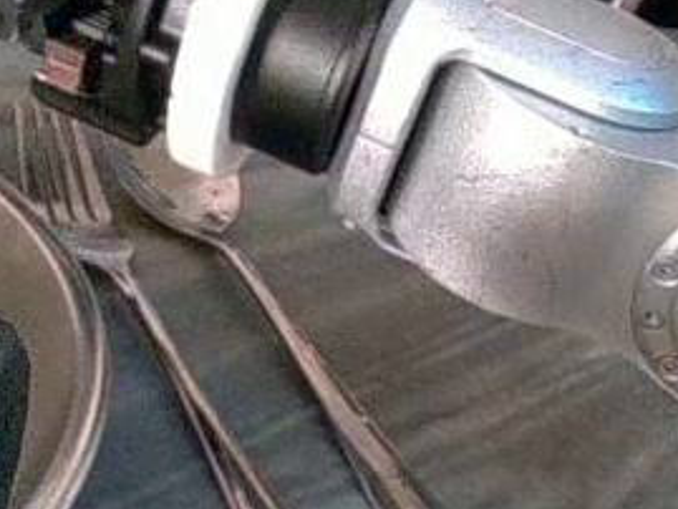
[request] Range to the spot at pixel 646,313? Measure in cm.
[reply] 18.8 cm
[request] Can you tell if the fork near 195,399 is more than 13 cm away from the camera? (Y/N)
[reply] Y
